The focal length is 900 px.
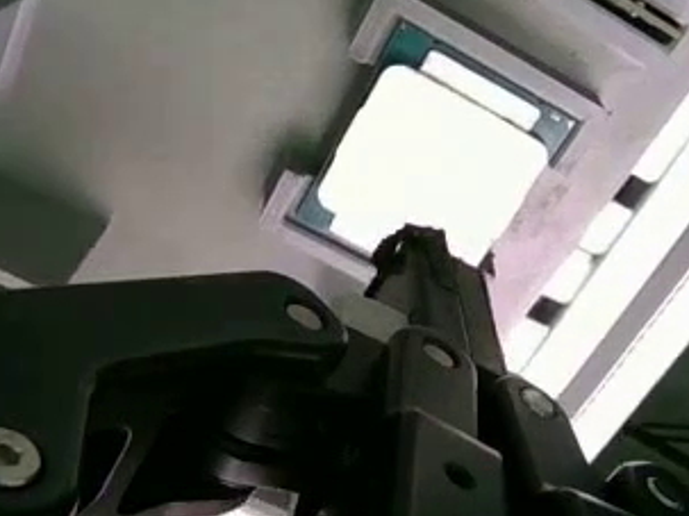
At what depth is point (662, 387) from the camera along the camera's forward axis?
48.47 inches

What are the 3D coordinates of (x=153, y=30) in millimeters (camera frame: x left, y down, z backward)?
(44, -52, -215)

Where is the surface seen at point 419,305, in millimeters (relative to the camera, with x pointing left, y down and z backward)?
(-12, 8, -146)

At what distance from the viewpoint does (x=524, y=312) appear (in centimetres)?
24.2

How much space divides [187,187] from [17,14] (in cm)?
5.5

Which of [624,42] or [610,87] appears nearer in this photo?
[624,42]

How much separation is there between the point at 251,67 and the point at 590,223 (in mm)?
93

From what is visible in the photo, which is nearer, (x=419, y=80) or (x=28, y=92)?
(x=419, y=80)

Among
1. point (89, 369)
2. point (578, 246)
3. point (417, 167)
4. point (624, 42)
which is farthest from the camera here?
point (578, 246)

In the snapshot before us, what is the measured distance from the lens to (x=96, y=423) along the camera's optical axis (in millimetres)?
95

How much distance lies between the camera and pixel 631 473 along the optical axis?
118 mm

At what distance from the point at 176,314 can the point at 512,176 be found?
0.12 meters

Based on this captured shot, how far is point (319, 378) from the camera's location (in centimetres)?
11.3

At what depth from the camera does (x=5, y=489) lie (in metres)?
0.07

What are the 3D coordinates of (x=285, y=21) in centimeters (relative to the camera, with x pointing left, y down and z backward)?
(1.3, -5.4, -21.3)

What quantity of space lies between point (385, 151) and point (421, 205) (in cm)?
1.6

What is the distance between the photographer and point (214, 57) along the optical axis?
0.22 metres

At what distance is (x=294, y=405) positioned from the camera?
0.365 feet

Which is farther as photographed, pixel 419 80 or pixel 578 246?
pixel 578 246

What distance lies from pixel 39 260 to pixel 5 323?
0.12 m

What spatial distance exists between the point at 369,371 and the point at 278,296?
16 mm

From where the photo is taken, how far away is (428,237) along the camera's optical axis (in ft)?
0.56

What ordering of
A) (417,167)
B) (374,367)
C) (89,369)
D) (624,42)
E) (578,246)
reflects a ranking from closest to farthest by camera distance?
(89,369) < (374,367) < (624,42) < (417,167) < (578,246)
